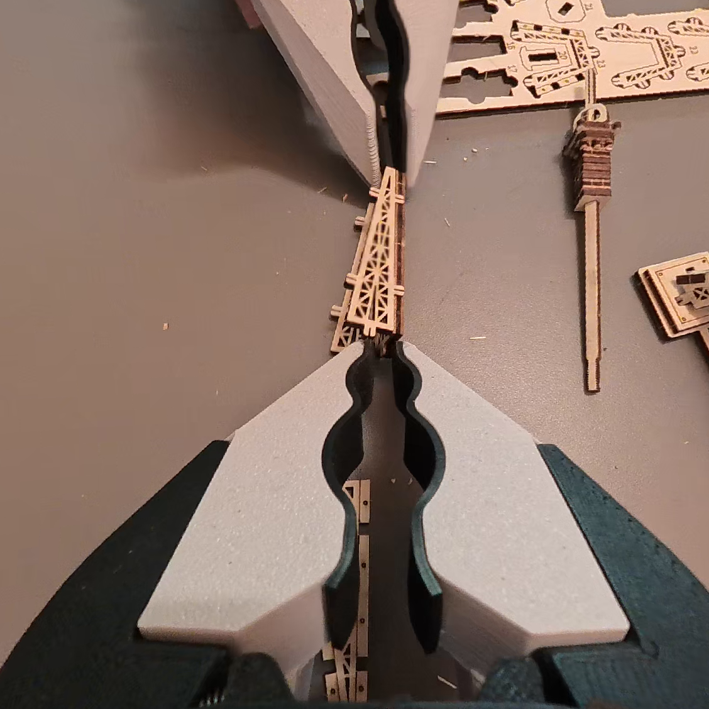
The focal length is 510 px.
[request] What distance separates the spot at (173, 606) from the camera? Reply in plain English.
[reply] The spot at (173, 606) appears at a camera distance of 0.065 meters.
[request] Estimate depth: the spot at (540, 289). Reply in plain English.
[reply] Looking through the camera, the spot at (540, 289) is about 0.165 meters away.
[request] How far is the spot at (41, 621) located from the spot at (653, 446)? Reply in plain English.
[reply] The spot at (41, 621) and the spot at (653, 446) sit about 0.153 meters from each other.
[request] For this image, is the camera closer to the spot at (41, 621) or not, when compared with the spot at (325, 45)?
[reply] Yes
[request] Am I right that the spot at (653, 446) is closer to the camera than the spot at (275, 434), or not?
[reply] No
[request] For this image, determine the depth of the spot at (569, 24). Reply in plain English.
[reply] By my estimate, the spot at (569, 24) is 0.203 meters from the camera.
